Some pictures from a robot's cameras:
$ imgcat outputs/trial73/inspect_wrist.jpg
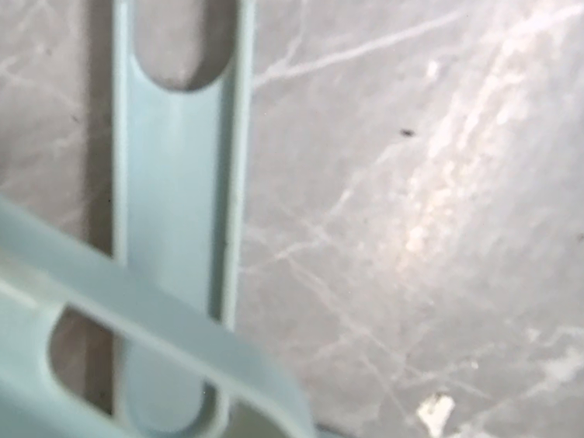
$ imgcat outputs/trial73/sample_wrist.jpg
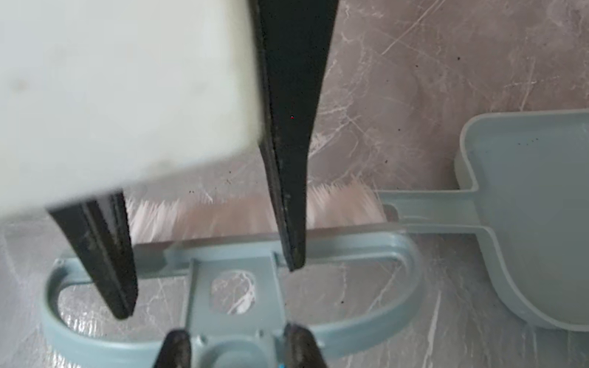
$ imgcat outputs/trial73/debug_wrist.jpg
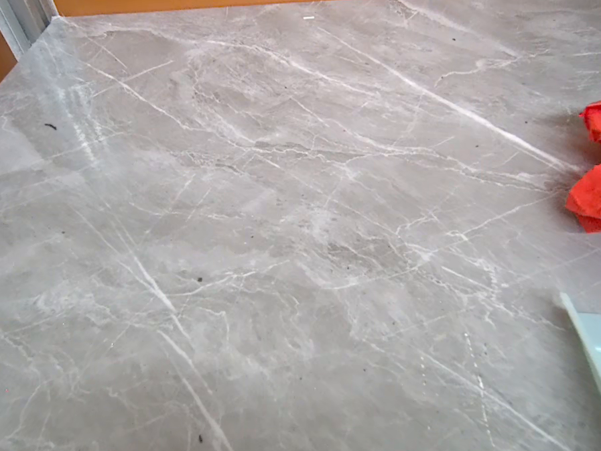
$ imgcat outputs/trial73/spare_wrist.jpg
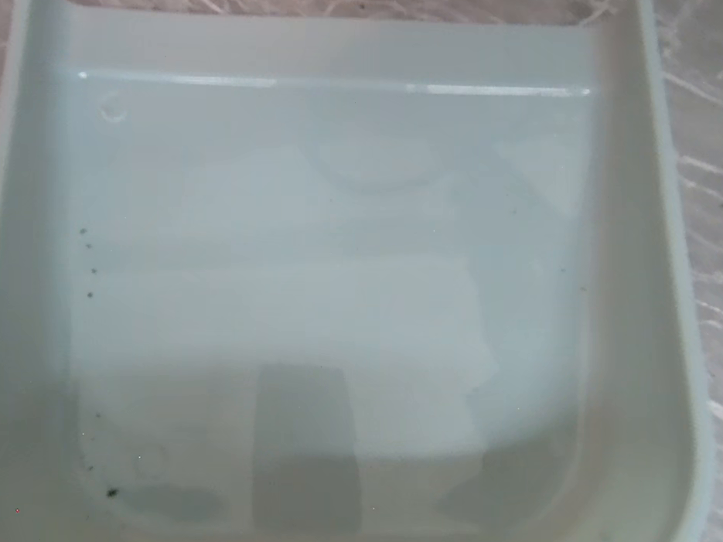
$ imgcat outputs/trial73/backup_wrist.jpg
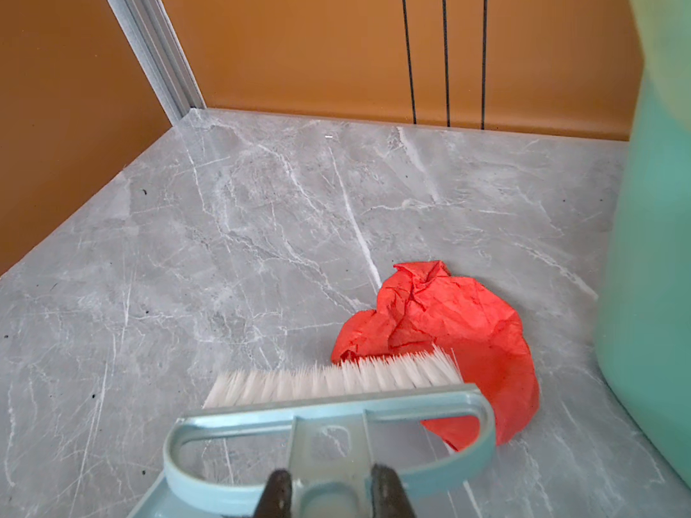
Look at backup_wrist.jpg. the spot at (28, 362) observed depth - 34 cm.
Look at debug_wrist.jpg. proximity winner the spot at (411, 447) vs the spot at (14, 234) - The spot at (411, 447).
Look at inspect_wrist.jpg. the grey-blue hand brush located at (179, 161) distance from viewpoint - 8 cm.
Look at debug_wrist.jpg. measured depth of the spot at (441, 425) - 16 cm.
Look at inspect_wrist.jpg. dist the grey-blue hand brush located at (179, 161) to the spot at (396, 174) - 3 cm.
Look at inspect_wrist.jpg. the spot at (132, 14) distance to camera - 7 cm.
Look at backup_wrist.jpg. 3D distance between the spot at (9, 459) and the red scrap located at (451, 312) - 30 cm.
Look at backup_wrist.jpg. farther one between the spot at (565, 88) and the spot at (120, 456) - The spot at (565, 88).
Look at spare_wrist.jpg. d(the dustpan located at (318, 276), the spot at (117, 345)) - 4 cm.
